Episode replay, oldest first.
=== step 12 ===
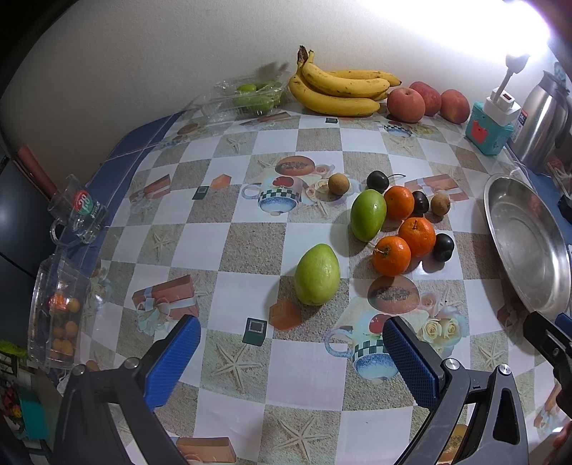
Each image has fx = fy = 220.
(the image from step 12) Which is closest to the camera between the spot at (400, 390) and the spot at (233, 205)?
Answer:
In the depth comparison of the spot at (400, 390) and the spot at (233, 205), the closer one is the spot at (400, 390).
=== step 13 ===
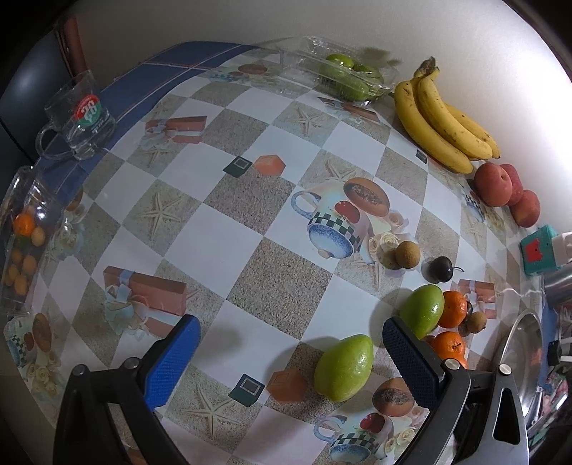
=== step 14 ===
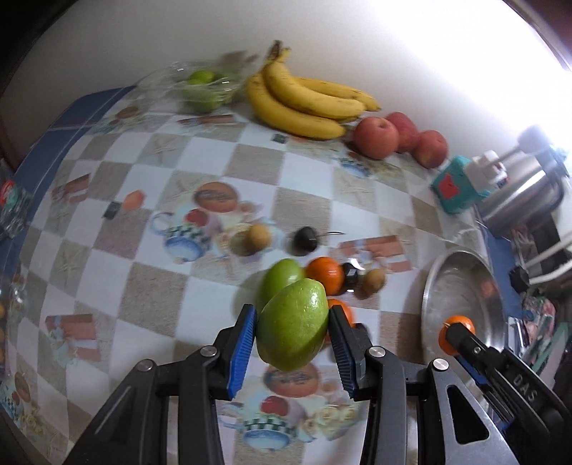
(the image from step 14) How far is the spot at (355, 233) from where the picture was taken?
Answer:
The camera is separated from the spot at (355, 233) by 25.1 centimeters.
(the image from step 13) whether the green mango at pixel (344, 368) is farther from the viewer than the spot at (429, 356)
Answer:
yes
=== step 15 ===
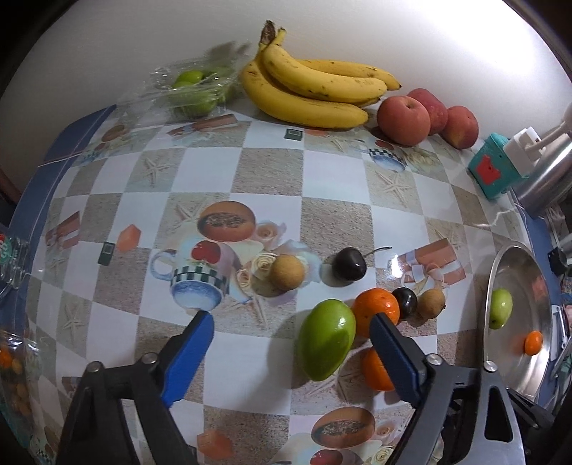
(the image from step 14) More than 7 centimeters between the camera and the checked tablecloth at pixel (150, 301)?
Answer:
yes
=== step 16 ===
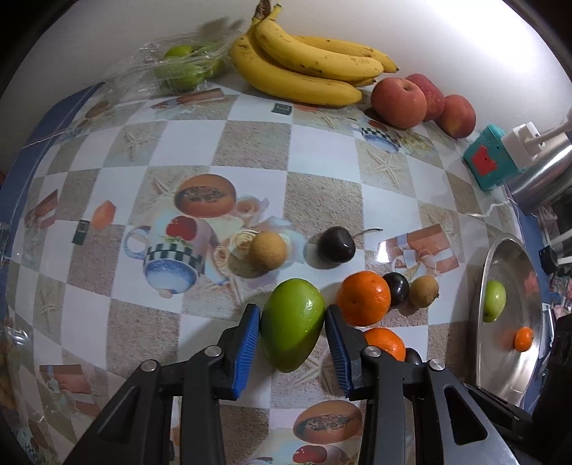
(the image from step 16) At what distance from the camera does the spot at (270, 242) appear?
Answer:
The spot at (270, 242) is at a depth of 14.1 centimeters.
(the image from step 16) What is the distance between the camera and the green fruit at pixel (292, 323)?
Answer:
Looking through the camera, the green fruit at pixel (292, 323) is about 11.3 centimeters away.
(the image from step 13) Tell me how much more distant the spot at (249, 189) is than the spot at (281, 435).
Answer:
The range offset of the spot at (249, 189) beyond the spot at (281, 435) is 6.5 centimeters.
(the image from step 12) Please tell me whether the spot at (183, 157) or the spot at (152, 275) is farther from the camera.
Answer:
Between the spot at (183, 157) and the spot at (152, 275), the object deeper in the scene is the spot at (183, 157).
